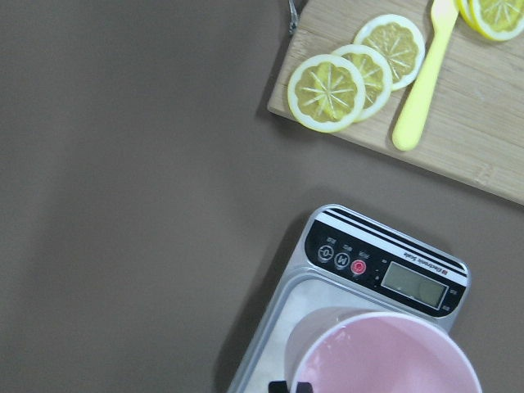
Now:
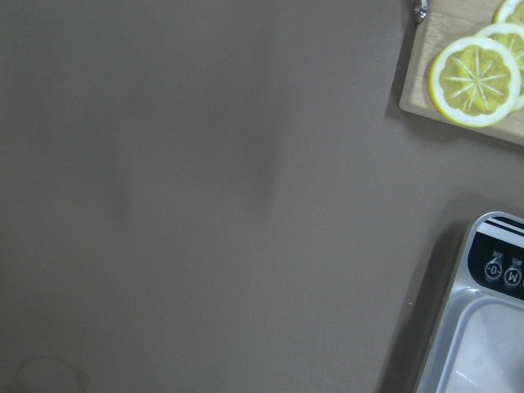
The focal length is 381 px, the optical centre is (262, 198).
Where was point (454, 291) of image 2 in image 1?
[289, 267]
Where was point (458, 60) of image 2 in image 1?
[313, 74]
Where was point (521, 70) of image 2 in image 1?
[368, 86]
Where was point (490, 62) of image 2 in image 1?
[341, 78]
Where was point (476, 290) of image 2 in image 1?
[306, 267]
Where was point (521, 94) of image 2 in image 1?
[365, 107]
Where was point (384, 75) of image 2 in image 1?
[258, 79]
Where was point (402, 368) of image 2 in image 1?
[248, 327]
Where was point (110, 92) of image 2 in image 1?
[17, 69]
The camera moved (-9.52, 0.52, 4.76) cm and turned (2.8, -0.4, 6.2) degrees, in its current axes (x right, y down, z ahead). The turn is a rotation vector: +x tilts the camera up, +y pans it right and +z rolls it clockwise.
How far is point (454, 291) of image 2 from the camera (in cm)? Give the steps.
Same point in image 1: (289, 267)
Lens distortion: small
Without the rotation = (289, 267) rotated by (-2.8, 0.4, -6.2) degrees = (300, 283)
Shift in x = 300 - 454 = -154 px
Pixels from centre = 300 - 262 = 38 px
Depth = (focal length * move right - pixels from centre * move ahead) / shift = (381 * (-9.52) - 38 * 4.76) / (-154) = (-3627.12 - 180.88) / (-154) = -3808 / (-154) = 24.7 cm
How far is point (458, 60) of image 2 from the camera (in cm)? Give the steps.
Same point in image 1: (313, 74)
Lens distortion: small
Without the rotation = (313, 74) rotated by (-2.8, 0.4, -6.2) degrees = (302, 89)
Shift in x = 302 - 458 = -156 px
Pixels from centre = 302 - 262 = 40 px
Depth = (focal length * move right - pixels from centre * move ahead) / shift = (381 * (-9.52) - 40 * 4.76) / (-156) = (-3627.12 - 190.4) / (-156) = -3817.52 / (-156) = 24.5 cm
